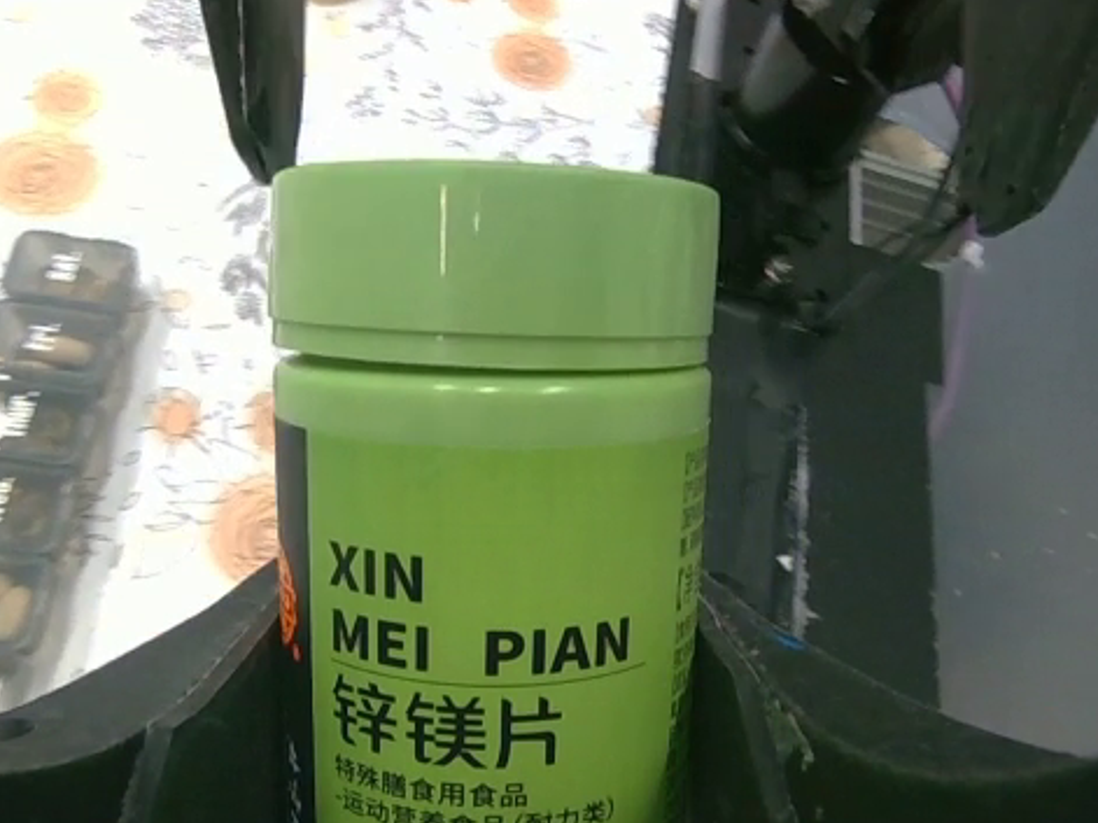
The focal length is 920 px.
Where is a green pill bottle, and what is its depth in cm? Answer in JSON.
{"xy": [495, 322], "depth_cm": 8.2}
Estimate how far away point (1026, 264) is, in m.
0.433
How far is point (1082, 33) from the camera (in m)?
0.095
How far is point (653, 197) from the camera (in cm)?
8.5
